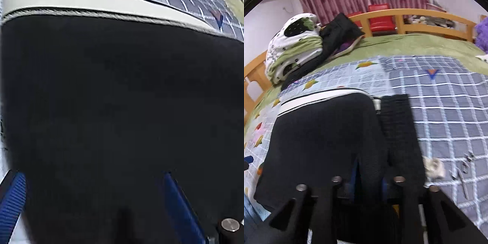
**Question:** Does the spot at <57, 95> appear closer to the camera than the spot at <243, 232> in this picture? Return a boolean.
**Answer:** False

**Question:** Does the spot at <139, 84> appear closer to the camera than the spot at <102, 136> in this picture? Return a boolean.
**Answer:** False

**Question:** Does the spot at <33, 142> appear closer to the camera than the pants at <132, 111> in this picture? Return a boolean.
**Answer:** True

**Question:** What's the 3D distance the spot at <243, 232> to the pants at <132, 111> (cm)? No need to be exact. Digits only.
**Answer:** 16

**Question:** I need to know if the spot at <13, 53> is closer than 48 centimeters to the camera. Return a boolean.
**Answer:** True

